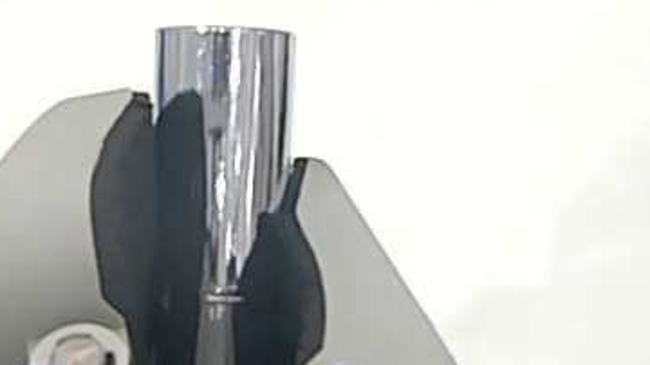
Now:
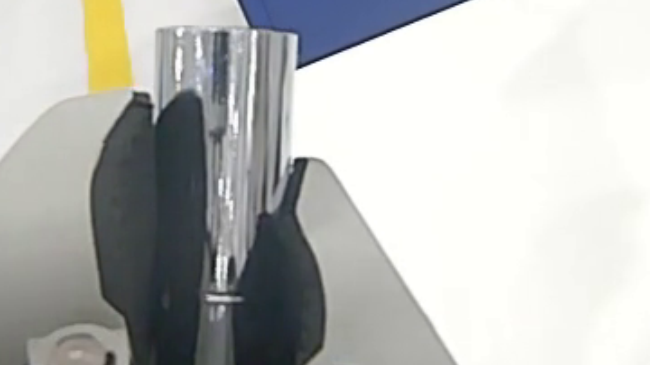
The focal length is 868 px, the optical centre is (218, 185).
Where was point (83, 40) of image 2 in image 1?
out of view
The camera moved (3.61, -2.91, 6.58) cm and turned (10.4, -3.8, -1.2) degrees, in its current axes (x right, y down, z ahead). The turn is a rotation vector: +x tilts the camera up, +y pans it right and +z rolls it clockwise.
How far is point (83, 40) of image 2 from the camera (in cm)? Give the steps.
Same point in image 1: out of view, so can't triangulate
Depth ≈ 195.8 cm
